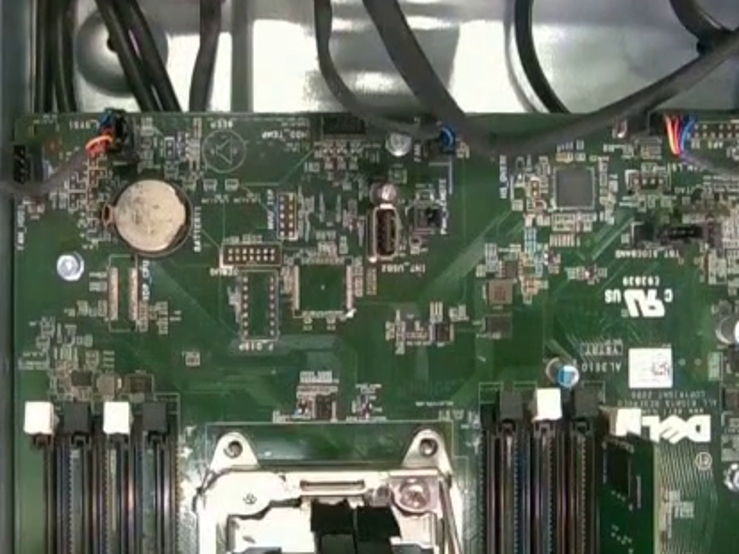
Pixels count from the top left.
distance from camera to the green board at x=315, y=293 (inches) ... 8.1
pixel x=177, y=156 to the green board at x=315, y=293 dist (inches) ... 2.2
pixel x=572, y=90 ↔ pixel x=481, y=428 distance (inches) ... 4.3
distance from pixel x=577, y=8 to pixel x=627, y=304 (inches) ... 3.8
